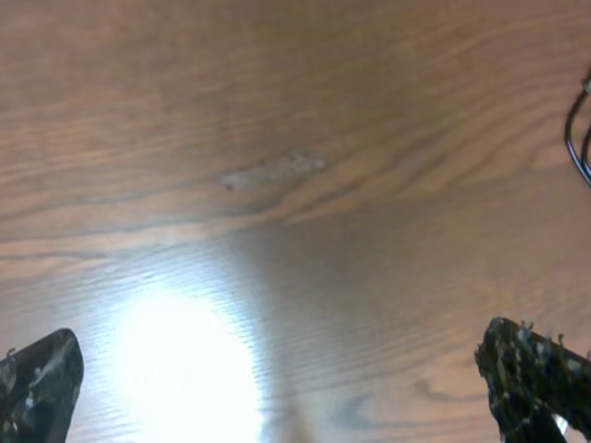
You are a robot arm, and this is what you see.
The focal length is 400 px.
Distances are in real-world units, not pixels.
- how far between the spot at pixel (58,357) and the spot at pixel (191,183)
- approx. 23.8 centimeters
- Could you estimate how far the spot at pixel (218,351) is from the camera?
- approx. 34.6 centimeters
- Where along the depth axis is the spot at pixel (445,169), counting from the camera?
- approx. 34.9 centimeters
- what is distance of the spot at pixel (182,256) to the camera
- approx. 32.3 centimeters
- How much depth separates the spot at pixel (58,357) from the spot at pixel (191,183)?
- approx. 22.9 centimeters
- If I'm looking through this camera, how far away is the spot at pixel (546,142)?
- approx. 36.2 centimeters
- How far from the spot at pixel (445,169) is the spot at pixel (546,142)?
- approx. 9.6 centimeters
